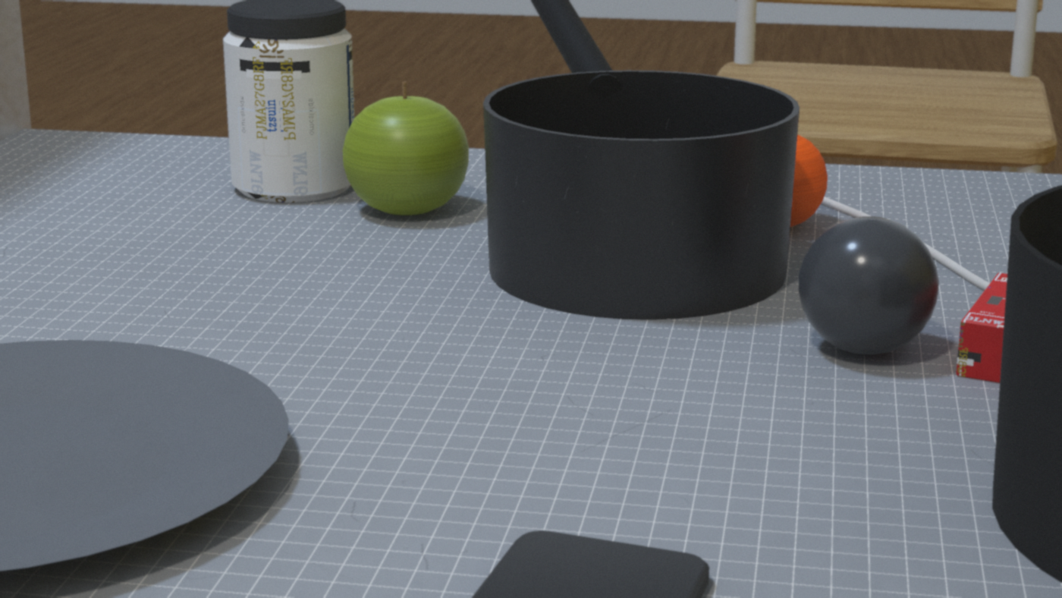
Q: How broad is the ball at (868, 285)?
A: 65 mm
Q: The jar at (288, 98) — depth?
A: 1068 mm
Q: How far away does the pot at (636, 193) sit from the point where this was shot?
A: 867 mm
